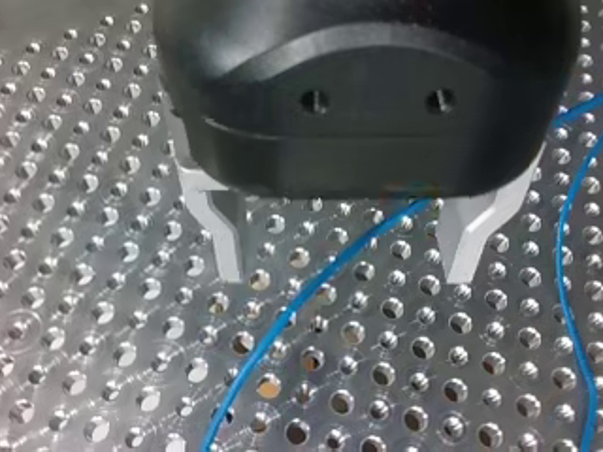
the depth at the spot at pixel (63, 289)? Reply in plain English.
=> That's 23.1 cm.
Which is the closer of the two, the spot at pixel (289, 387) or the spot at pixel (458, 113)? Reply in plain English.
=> That would be the spot at pixel (458, 113).
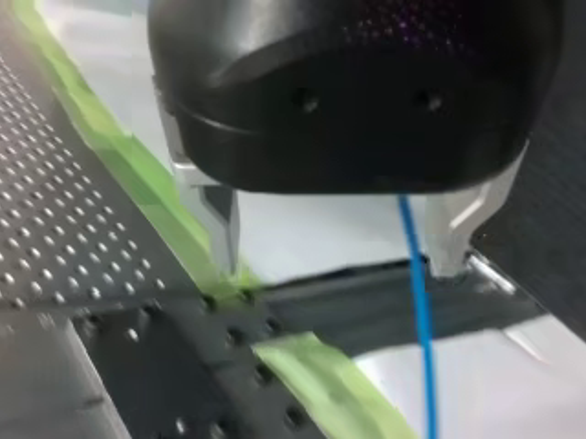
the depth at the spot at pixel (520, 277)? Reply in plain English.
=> That's 53.8 cm.
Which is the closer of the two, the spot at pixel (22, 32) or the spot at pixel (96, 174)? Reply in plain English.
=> That would be the spot at pixel (96, 174).
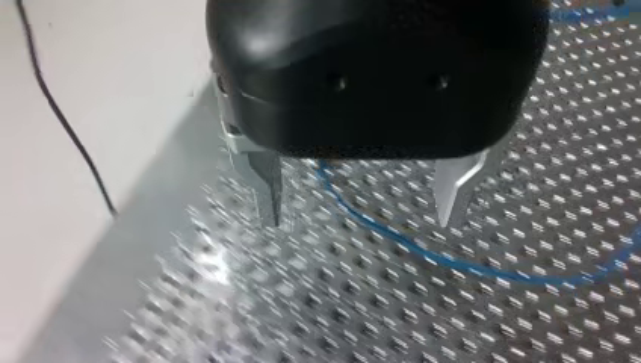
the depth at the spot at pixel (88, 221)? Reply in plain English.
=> That's 33.0 cm.
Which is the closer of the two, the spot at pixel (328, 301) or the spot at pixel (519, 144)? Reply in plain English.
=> That would be the spot at pixel (328, 301).
